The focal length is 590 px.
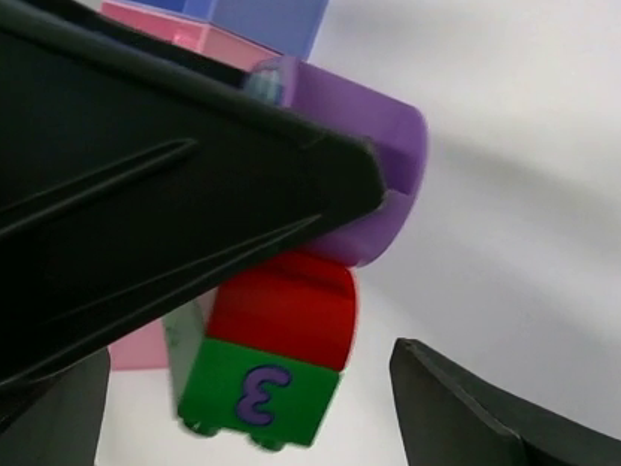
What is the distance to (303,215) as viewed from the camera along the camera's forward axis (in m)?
0.108

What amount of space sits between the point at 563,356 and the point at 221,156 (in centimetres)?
19.5

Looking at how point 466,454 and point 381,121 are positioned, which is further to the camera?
point 381,121

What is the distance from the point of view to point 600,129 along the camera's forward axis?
247 mm

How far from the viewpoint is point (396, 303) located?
0.999ft

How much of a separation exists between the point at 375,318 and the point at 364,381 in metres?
0.034

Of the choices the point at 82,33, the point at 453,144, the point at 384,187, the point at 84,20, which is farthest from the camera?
the point at 453,144

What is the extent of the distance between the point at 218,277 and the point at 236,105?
0.030 meters

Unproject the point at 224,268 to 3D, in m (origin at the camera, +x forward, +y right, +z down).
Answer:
(0.103, -0.015, 0.006)

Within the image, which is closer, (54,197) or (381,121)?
(54,197)

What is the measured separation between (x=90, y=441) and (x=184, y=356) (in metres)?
0.031

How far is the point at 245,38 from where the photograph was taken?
1.129 ft

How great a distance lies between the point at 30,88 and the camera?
8.9cm

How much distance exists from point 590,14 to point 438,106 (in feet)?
0.246

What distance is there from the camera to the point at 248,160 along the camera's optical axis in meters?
0.103

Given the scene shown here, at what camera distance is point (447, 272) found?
0.287 metres

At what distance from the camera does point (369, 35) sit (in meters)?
0.343

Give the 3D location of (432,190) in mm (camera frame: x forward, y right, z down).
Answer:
(300, 60, -21)

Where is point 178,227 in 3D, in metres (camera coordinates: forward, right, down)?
(0.102, -0.023, -0.001)

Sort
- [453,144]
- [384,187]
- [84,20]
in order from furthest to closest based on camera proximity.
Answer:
[453,144], [84,20], [384,187]

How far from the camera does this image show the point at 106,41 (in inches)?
3.53

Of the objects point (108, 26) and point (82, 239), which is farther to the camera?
point (108, 26)

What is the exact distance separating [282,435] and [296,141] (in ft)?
0.201
